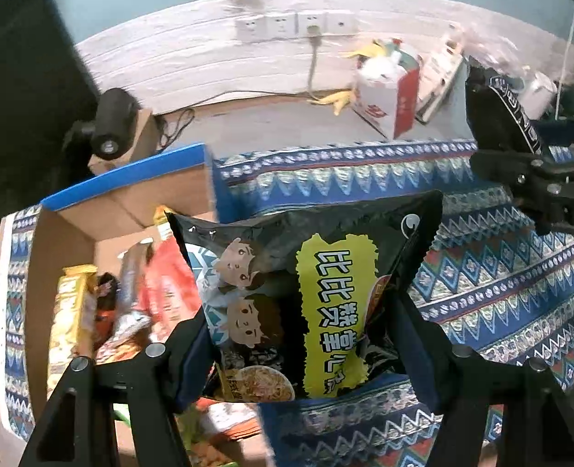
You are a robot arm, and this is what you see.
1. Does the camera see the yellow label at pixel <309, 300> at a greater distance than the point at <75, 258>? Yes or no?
no
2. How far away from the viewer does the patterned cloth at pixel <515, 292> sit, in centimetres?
about 27.5cm
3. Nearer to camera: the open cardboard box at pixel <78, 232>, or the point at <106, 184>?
the point at <106, 184>
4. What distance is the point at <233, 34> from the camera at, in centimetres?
about 64.4cm
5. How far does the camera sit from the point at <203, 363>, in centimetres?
about 8.5cm
